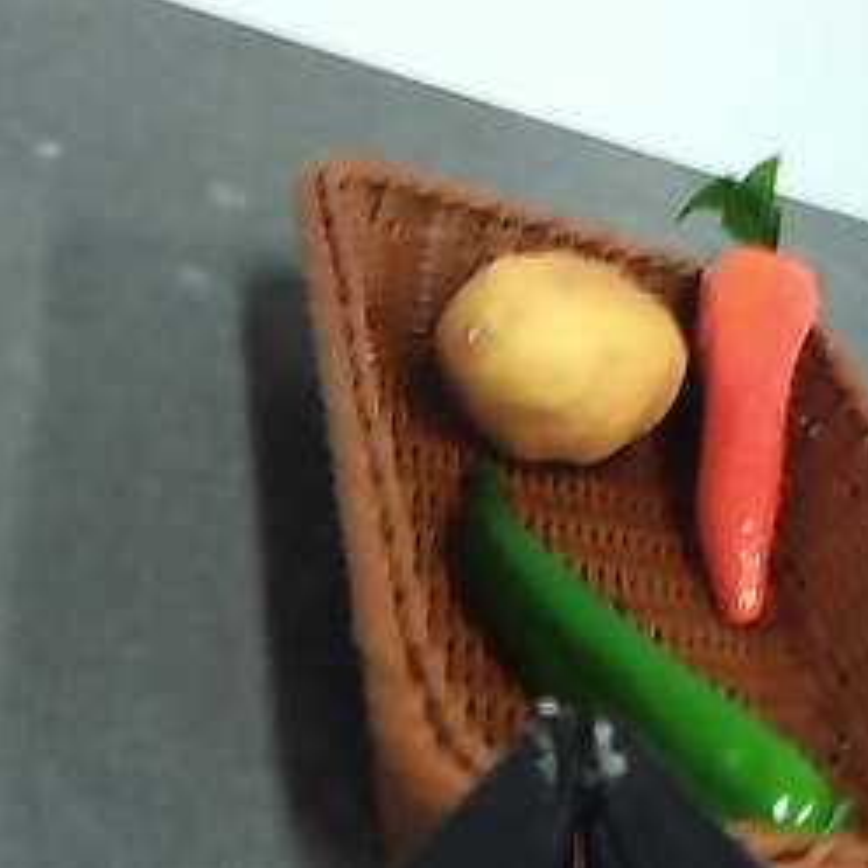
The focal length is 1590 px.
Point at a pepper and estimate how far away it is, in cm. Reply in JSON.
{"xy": [579, 652], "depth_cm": 38.6}
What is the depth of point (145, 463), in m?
0.434
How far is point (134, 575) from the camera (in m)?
0.392
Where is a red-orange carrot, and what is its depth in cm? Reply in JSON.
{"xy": [750, 320], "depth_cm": 51.5}
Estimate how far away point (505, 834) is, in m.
0.105
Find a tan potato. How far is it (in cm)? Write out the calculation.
Position in the image: (565, 362)
Endpoints: (476, 272), (640, 435)
Size in the image = sqrt((640 - 476)**2 + (435 - 272)**2) = 231 px
Physical size ~ 7.0 cm
Distance from the camera = focal length * physical size / size in the image = 1590 * 7.0 / 231 = 48.2 cm
